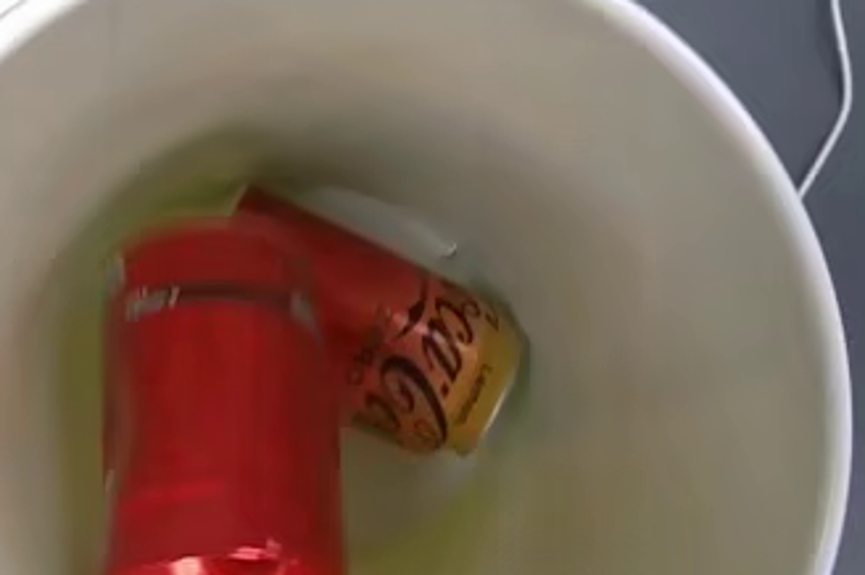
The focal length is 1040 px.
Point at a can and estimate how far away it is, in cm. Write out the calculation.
Pixel: (222, 399)
Edge pixels: (105, 451), (339, 457)
Size in pixels = √((339 − 105)² + (457 − 451)²) = 234 px
Real size ≈ 6.7 cm
Distance = focal length × real size ÷ size in pixels = 1040 × 6.7 ÷ 234 = 29.8 cm
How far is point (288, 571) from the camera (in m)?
0.271
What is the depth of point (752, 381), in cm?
24.4
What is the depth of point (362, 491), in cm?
41.9
